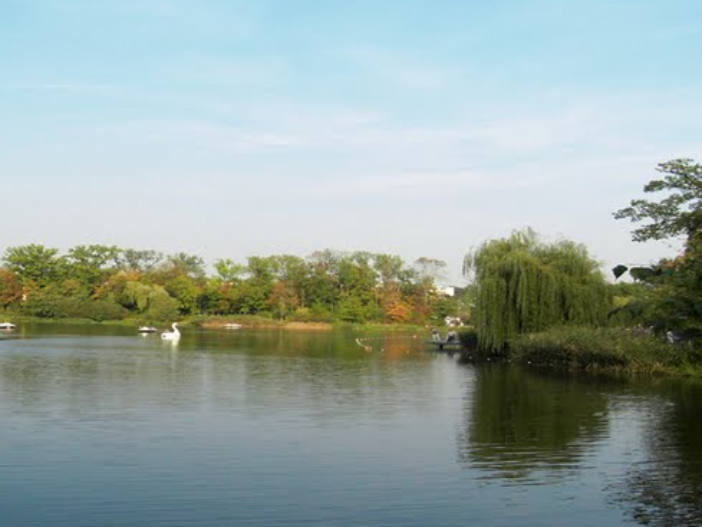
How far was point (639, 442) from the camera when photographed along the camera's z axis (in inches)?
688

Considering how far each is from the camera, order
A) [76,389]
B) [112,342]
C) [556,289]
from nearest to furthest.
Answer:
[76,389] → [556,289] → [112,342]

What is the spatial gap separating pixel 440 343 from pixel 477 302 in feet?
52.8

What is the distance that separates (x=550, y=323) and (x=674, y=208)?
27.9 ft

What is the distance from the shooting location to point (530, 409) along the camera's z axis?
75.6 feet

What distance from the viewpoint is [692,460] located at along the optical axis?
15.6 meters

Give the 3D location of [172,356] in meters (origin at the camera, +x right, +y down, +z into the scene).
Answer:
(-8.16, 4.27, 42.42)

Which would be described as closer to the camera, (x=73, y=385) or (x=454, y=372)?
(x=73, y=385)

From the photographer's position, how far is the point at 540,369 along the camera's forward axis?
1450 inches

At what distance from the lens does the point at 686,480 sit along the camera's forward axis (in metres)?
13.7

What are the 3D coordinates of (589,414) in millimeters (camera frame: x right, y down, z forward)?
(5547, 3523, 22058)

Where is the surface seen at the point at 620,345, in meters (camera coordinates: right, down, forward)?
(9.85, 3.00, 34.66)

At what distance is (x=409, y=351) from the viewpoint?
5459 cm

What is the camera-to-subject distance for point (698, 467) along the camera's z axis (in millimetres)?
14845

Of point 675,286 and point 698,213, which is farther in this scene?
point 698,213

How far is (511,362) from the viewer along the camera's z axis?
41023mm

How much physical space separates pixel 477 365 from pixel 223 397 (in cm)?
1836

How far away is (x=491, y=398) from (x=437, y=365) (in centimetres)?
1511

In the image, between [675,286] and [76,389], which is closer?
[675,286]

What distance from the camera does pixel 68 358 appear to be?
38.5 m

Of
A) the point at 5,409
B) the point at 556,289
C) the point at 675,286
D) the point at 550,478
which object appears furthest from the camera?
the point at 556,289

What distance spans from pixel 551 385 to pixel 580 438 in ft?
39.0

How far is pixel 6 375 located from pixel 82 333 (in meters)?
41.9
